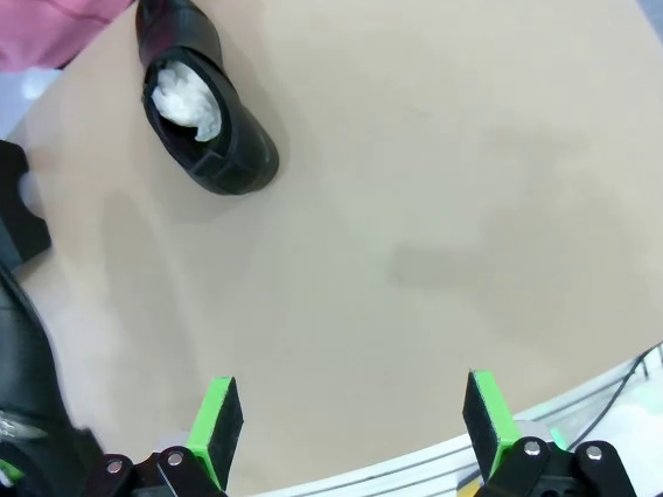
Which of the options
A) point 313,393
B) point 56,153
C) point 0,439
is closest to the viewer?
point 0,439

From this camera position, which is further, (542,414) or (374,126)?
(542,414)

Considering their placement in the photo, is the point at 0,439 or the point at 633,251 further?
the point at 633,251

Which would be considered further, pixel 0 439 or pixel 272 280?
pixel 272 280

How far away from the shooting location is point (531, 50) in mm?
323

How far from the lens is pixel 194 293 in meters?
0.427

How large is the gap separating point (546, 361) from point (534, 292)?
67mm

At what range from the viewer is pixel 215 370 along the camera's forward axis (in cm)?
43.0

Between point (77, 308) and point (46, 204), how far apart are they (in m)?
0.147

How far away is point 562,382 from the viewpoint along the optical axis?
0.342 metres

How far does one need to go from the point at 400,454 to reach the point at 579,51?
1.392 feet

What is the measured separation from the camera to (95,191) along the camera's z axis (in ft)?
1.483

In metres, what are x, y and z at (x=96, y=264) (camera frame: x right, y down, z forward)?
(-0.286, 0.017, 0.461)

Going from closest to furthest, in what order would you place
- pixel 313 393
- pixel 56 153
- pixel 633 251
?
pixel 633 251 → pixel 313 393 → pixel 56 153

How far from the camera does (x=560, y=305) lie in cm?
33.7

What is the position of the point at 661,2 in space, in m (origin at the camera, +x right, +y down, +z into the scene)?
(1.100, -0.850, 0.933)

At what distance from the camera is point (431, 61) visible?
34.7 centimetres

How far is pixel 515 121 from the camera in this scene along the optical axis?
1.094ft

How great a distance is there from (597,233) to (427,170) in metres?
0.163

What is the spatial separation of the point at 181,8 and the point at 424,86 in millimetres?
252

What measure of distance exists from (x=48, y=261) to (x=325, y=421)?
417mm

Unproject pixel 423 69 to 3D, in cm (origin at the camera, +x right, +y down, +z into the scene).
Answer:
(8.0, -16.0, 34.9)

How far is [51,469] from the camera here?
237 millimetres
